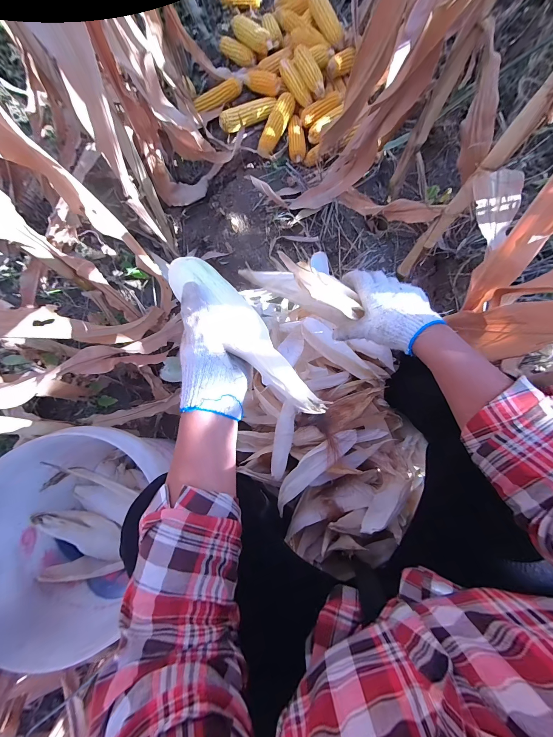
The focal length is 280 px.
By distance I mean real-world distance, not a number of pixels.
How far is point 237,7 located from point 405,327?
1.531 metres

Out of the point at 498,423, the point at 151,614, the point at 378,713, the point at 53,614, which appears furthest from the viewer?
the point at 53,614

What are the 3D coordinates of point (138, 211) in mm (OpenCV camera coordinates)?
(-267, -303, 533)

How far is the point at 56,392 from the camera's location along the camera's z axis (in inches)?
23.60

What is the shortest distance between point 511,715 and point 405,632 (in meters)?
0.081

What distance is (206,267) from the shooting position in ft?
0.992

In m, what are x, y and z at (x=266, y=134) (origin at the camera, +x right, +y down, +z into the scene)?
(-0.030, -0.727, 0.861)

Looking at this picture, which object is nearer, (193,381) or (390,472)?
(193,381)

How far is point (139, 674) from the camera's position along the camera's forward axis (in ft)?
0.663

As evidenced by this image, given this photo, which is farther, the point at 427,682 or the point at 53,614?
the point at 53,614

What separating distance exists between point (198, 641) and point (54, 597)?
0.462 meters

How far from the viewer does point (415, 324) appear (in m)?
0.322

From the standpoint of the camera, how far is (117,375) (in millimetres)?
796

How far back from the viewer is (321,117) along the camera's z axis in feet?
2.810

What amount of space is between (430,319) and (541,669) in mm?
290

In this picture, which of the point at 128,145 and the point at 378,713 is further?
the point at 128,145

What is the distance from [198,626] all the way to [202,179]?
1.150 m

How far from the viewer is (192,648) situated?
0.703 feet

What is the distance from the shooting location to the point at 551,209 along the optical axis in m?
0.362

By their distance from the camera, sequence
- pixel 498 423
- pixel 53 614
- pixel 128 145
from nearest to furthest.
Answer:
pixel 498 423 → pixel 53 614 → pixel 128 145

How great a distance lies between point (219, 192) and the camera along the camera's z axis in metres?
0.916

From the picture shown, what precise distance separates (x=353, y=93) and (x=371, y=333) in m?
0.617

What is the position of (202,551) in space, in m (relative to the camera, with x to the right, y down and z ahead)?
(-0.065, 0.160, 0.242)
